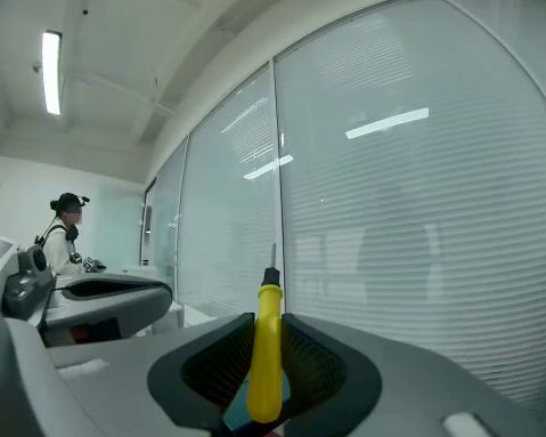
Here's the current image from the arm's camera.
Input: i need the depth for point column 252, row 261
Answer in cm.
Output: Approximately 72.5 cm.
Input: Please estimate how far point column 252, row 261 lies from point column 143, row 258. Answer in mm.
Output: It comes to 2776 mm.
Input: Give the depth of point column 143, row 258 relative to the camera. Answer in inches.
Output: Around 97.0 in.
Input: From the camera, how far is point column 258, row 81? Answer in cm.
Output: Maybe 95.3 cm.
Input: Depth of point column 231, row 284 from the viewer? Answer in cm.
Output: Point column 231, row 284 sits about 78.8 cm away.
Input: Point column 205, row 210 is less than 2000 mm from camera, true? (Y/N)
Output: Y
